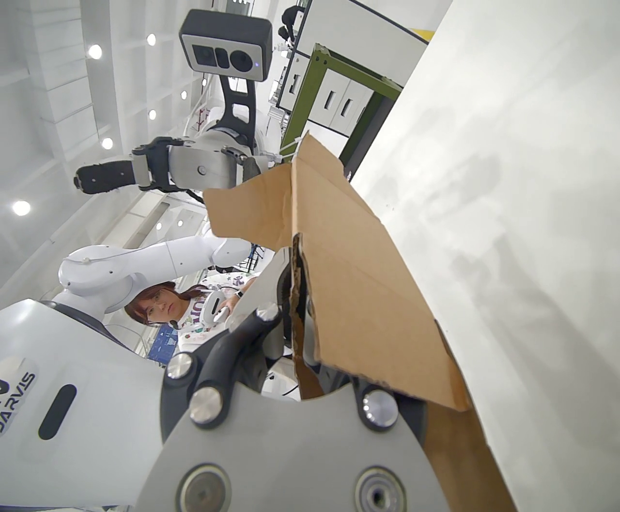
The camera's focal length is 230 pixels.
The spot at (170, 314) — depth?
93.1 cm.
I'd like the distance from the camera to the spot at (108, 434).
29.7 cm.
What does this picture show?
A robot gripper is holding the edge of an open cardboard box beside a white surface, with another robot arm and a person in the background of a bright indoor space.
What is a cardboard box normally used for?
It is used for packing, storing or shipping things.
